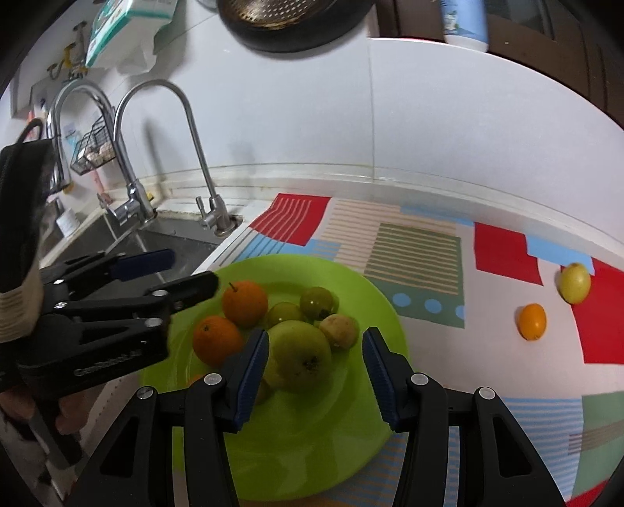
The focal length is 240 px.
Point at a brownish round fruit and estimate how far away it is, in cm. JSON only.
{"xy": [245, 302], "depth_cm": 18.6}
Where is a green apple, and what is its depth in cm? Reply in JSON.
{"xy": [300, 356], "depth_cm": 13.6}
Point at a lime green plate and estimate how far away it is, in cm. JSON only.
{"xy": [300, 444], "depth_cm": 12.4}
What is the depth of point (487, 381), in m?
0.14
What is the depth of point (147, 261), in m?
0.15
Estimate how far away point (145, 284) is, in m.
0.32
